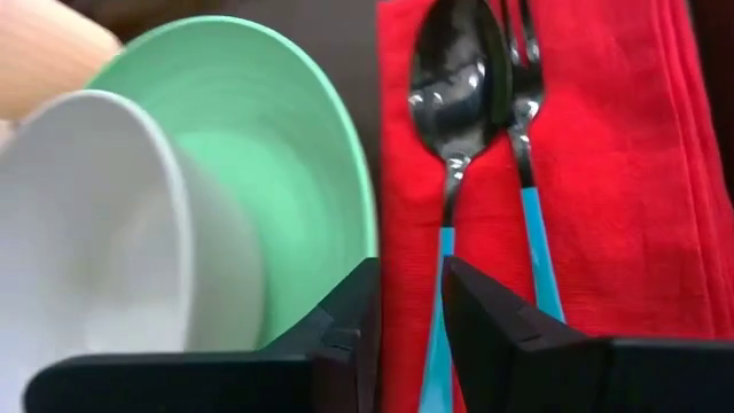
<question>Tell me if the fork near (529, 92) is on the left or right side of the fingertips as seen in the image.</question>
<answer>right</answer>
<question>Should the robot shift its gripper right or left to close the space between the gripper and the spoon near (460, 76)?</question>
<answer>right</answer>
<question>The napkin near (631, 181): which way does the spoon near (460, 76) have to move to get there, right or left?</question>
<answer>right</answer>
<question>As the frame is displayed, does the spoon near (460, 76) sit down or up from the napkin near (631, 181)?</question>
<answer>up</answer>
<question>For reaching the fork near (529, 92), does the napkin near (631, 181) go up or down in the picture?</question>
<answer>up</answer>
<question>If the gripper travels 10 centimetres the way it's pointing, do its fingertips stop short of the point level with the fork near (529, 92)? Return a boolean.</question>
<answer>false</answer>
